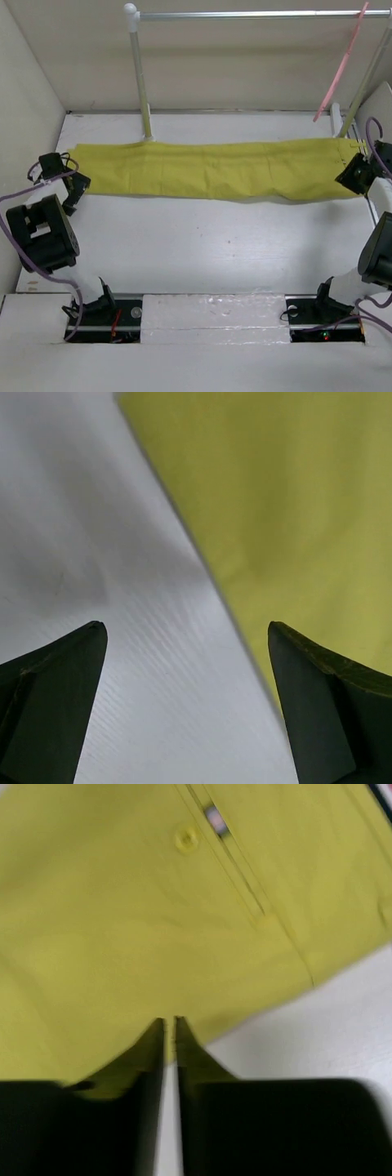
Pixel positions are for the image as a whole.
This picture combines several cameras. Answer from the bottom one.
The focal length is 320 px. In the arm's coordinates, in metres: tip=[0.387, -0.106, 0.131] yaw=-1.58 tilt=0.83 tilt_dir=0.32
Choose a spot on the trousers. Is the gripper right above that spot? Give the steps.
Trousers: at (124, 931)
Going straight down, the gripper lands at: (216, 997)
Error right in the picture ≈ -0.070 m
Error up in the picture ≈ 0.048 m
Picture right, in the arm's axes = (cos(yaw), sin(yaw)) = (cos(-1.58), sin(-1.58)) = (-0.009, -1.000)
Picture up, in the arm's axes = (-sin(yaw), cos(yaw)) = (1.000, -0.009)
Move = error right * picture right + error up * picture up = -0.070 * (-0.009, -1.000) + 0.048 * (1.000, -0.009) = (0.049, 0.070) m
Goal = tip + move = (0.387, -0.106) + (0.049, 0.070) = (0.436, -0.036) m
Distance to move = sqrt(0.049^2 + 0.070^2) = 0.085 m
Lined up (within 0.02 m)? 0.085 >= 0.02, so no
